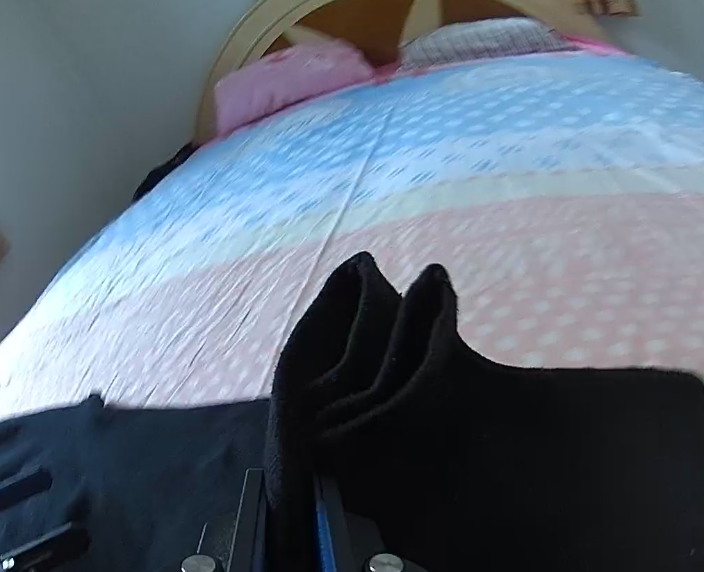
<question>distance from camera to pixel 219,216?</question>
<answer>640 mm</answer>
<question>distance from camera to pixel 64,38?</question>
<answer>1664 mm</answer>
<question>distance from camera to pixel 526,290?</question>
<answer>270 mm</answer>
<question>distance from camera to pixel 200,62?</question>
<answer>1769 mm</answer>
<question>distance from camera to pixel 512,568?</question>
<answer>127 mm</answer>
